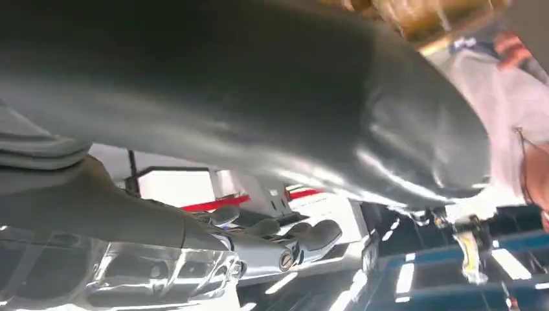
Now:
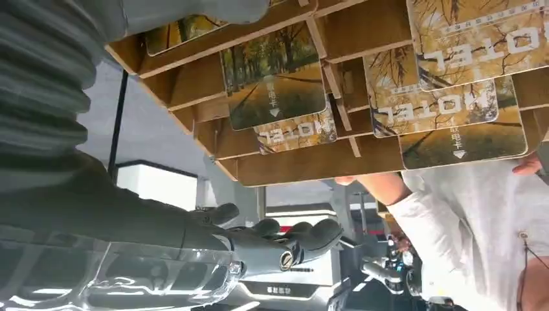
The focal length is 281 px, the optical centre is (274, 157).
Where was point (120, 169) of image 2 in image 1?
[140, 178]
